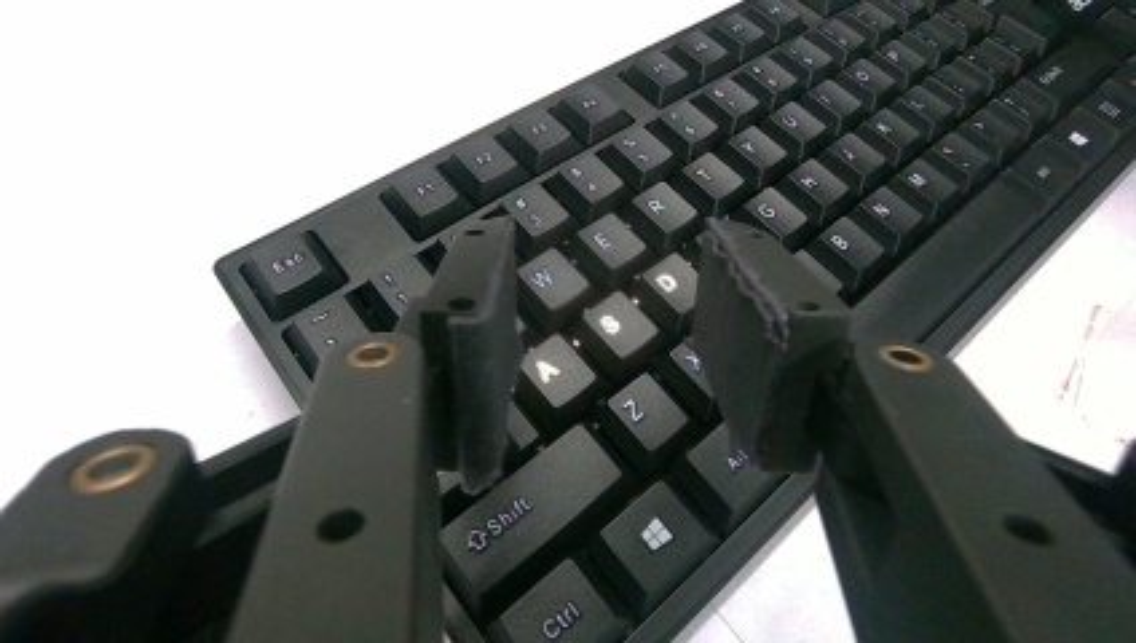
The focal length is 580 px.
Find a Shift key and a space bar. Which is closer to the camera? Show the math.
Shift key: at (507, 539), depth ≈ 10.9 cm
Space bar: at (901, 312), depth ≈ 14.5 cm
Depths: 10.9 < 14.5
Answer: Shift key
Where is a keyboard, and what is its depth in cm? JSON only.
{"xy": [901, 129], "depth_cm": 17.5}
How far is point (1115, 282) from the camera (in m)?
0.178
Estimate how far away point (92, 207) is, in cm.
16.2
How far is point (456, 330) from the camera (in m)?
0.076
